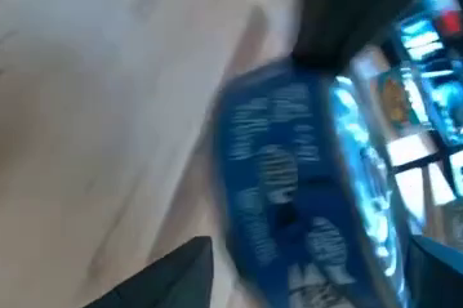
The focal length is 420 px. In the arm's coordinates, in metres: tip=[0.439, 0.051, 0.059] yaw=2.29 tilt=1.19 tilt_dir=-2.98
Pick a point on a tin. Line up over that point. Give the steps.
Tin: at (304, 211)
Going straight down, the gripper lands at: (145, 299)
Gap right in the picture ≈ -0.023 m, ignoring height (the point only appears right of the landing spot because of the viewpoint)
Gap up in the picture ≈ 0.000 m
Picture right, in the arm's axes = (cos(yaw), sin(yaw)) = (cos(2.29), sin(2.29)) = (-0.659, 0.752)
Picture up, in the arm's axes = (-sin(yaw), cos(yaw)) = (-0.752, -0.659)
Move = gap right × picture right + gap up × picture up = -0.023 × (-0.659, 0.752) + 0.000 × (-0.752, -0.659) = (0.015, -0.017) m
New position = tip + move = (0.439, 0.051) + (0.015, -0.017) = (0.454, 0.034) m
Length of the move = √(0.015² + (-0.017)²) = 0.023 m
Lined up already (within 0.02 m)? 0.023 ≥ 0.02, so no
